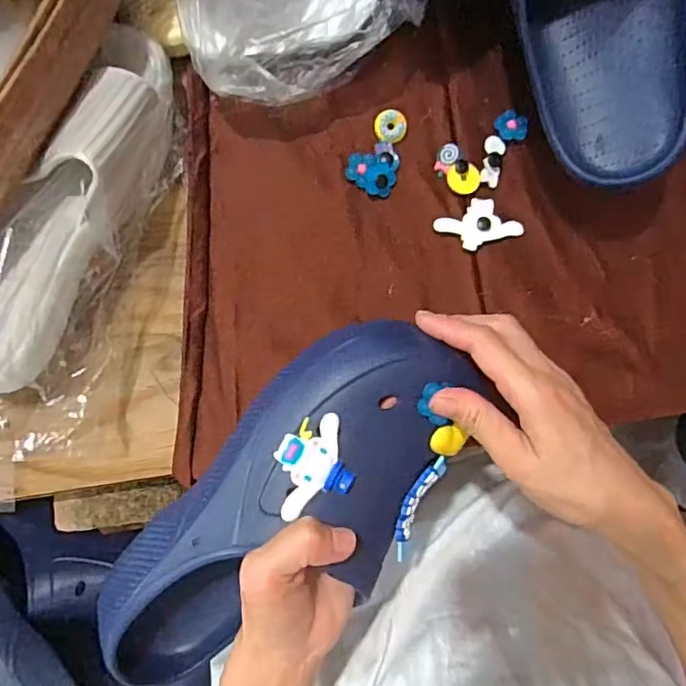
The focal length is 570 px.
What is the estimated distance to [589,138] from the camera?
0.38 metres

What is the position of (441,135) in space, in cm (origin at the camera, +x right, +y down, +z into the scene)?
(7.6, -16.0, 44.0)

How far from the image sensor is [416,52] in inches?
17.63

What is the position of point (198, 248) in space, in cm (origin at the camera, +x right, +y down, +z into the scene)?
(-10.7, -7.0, 42.5)

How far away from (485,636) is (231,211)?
0.36 meters

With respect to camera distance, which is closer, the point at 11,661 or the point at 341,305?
the point at 341,305

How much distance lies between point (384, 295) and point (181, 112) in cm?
20.9

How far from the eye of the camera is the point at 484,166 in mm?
432

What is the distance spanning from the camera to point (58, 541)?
571mm

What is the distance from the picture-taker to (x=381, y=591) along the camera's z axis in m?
0.47

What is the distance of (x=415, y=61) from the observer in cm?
44.7

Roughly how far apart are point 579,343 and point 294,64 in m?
0.28

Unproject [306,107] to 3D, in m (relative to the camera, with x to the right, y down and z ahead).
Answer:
(-0.028, -0.181, 0.439)

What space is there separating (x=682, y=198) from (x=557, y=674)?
35.5cm

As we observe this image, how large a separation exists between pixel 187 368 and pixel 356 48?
0.826ft

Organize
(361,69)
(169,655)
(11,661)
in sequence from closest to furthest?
(169,655), (361,69), (11,661)

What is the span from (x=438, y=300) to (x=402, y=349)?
104 millimetres

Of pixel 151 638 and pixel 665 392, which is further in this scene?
pixel 665 392

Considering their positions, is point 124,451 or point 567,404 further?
point 124,451

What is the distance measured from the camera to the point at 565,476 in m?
0.29

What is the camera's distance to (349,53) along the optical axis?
1.288ft

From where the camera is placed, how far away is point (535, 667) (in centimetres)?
38.3

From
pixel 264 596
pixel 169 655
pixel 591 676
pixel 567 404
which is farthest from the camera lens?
pixel 591 676
